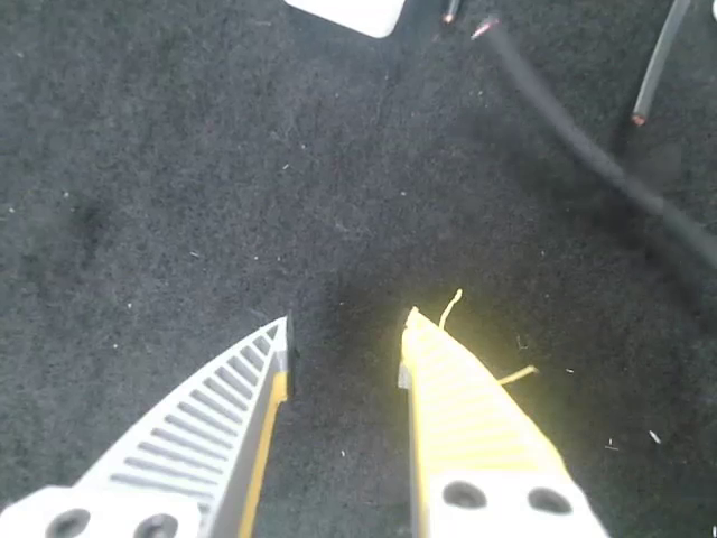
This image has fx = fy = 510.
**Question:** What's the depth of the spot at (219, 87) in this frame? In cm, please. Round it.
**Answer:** 13 cm

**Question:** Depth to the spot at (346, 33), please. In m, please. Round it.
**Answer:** 0.13 m

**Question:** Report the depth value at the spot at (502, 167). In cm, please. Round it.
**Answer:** 14 cm

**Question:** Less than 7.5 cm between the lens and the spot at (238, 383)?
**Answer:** Nope

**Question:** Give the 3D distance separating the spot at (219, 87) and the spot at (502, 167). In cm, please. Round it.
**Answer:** 8 cm

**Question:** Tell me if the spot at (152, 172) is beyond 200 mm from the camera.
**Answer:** Nope

